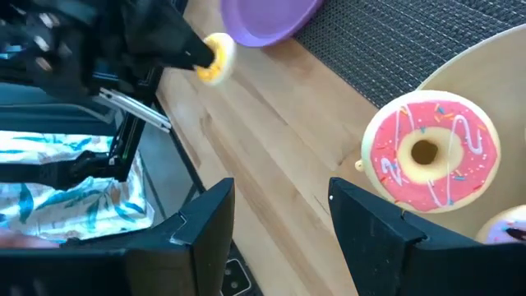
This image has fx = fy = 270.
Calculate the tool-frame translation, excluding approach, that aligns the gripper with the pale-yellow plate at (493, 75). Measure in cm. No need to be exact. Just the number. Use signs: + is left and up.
[-14, 4]
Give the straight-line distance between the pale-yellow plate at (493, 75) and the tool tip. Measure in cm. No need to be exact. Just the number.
17
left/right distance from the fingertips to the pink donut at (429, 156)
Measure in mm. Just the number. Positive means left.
-102
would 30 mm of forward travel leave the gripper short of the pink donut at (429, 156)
yes
